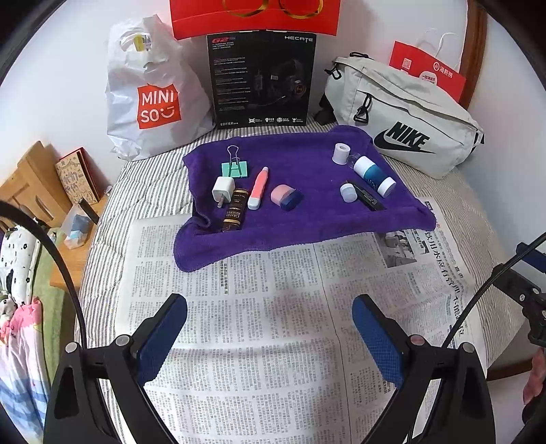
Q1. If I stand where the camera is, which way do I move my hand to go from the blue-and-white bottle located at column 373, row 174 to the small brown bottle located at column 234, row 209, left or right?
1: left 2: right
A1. 1

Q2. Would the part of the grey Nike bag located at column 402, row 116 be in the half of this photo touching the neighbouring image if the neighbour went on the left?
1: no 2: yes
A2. 1

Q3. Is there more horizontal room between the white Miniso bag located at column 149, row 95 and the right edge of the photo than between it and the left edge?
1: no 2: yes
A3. 2

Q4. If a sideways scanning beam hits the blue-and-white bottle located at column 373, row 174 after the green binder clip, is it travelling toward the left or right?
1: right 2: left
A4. 1

